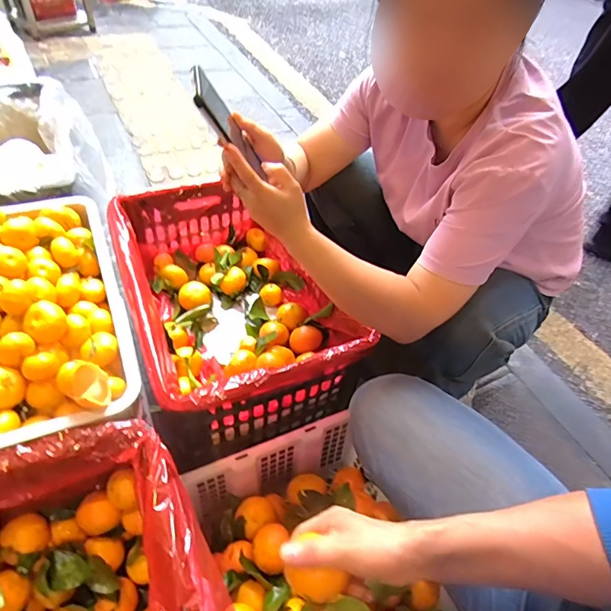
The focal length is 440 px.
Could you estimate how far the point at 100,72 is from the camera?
5.570 feet

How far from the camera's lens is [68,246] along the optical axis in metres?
0.71

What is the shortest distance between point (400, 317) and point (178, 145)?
1.13 metres

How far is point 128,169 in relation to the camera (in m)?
1.33

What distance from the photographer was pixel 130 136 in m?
1.44

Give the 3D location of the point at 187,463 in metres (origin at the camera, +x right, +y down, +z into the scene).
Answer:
(-0.186, 0.248, 0.691)

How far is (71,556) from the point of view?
55.7 centimetres

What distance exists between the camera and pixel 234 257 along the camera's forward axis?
2.968 feet

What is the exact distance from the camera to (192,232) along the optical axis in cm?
94.0

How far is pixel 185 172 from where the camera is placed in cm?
133.5

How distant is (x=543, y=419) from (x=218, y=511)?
2.259 ft

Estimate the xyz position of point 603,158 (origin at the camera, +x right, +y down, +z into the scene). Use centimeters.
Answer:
(128.2, -63.1, 189.4)

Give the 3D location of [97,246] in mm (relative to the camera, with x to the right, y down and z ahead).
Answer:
(-354, -100, 748)

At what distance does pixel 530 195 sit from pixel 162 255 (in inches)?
27.20

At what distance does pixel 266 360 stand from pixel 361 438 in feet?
0.67

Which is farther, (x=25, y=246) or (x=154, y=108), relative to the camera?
(x=154, y=108)

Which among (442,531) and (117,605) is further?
(117,605)

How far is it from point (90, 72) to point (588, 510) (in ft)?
6.56

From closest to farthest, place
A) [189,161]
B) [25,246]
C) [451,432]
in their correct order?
[451,432], [25,246], [189,161]

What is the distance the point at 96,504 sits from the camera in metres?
0.59

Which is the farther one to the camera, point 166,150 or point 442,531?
point 166,150

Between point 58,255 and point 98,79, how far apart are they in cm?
129.8

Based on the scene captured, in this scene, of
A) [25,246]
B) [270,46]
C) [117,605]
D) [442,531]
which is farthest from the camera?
[270,46]
